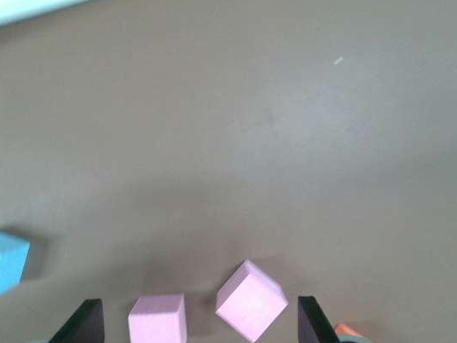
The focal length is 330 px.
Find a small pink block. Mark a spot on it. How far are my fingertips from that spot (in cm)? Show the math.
Where the fingertips would meet: at (201, 303), depth ≈ 16.4 cm
Small pink block: at (251, 299), depth ≈ 39.1 cm
Forward = object depth - fingertip depth = 39.1 - 16.4 = 22.7 cm
Right of the fingertips ≈ 4.5 cm
Down from the fingertips ≈ 7.8 cm
Distance = √(forward² + right² + down²) = √(22.7² + 4.5² + 7.8²) = 24.4 cm
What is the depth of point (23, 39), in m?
0.433
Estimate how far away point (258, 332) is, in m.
0.393
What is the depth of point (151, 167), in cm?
44.1
